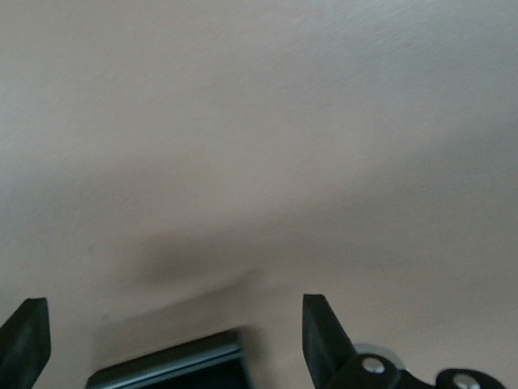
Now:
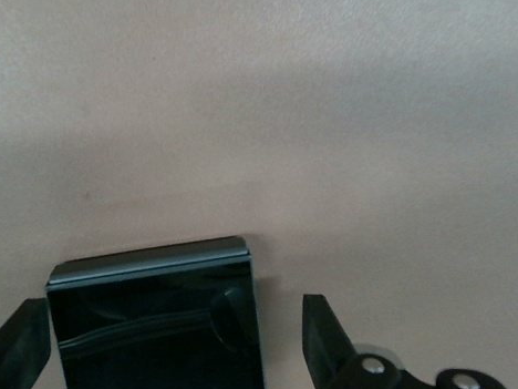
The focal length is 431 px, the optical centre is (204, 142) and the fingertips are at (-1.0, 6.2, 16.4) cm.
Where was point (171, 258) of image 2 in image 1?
[180, 360]
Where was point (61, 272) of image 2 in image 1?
[93, 383]
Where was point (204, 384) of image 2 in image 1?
out of view
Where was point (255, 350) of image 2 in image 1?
out of view
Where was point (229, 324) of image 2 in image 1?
out of view
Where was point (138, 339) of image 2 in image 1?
out of view
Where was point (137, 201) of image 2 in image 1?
[146, 313]
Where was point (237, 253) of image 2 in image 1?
[231, 349]
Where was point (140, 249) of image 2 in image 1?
[155, 352]
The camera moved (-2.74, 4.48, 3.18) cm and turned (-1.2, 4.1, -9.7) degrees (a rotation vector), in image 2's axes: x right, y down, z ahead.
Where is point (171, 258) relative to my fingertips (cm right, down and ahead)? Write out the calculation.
Same point in image 1: (180, 360)
Lens distortion: small
Corrected for the turn = (180, 360) rotated by (1.2, -4.1, 9.7) degrees = (114, 341)
Shift in y = 341 - 258 = 83 px
Pixels from centre = 341 - 142 = 199 px
Depth = (focal length * move down - pixels from centre * move ahead) / shift = (431 * 4.48 - 199 * 3.18) / 83 = (1930.88 - 632.82) / 83 = 1298.06 / 83 = 15.6 cm
Right of the camera = (x - centre x) * depth / focal length = (171 - 204) * 15.6 / 431 = -1.2 cm
Down from the camera = (y - centre y) * depth / focal length = (258 - 142) * 15.6 / 431 = 4.2 cm
From the fingertips = (right, down, depth) - fingertips = (-1.2, 4.2, 15.6) - (-1.0, 6.2, 16.4) = (-0.2, -2.0, -0.8) cm
Between the fingers? no
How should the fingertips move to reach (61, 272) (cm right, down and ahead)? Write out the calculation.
Same point in image 1: (93, 383)
Lens distortion: small
Corrected for the turn = (93, 383) rotated by (1.2, -4.1, 9.7) degrees = (22, 352)
Shift in y = 352 - 272 = 80 px
Pixels from centre = 352 - 142 = 210 px
Depth = (focal length * move down - pixels from centre * move ahead) / shift = (431 * 4.48 - 210 * 3.18) / 80 = (1930.88 - 667.8) / 80 = 1263.08 / 80 = 15.8 cm
Right of the camera = (x - centre x) * depth / focal length = (61 - 204) * 15.8 / 431 = -5.2 cm
Down from the camera = (y - centre y) * depth / focal length = (272 - 142) * 15.8 / 431 = 4.8 cm
From the fingertips = (right, down, depth) - fingertips = (-5.2, 4.8, 15.8) - (-1.0, 6.2, 16.4) = (-4.2, -1.4, -0.6) cm
Between the fingers? maybe
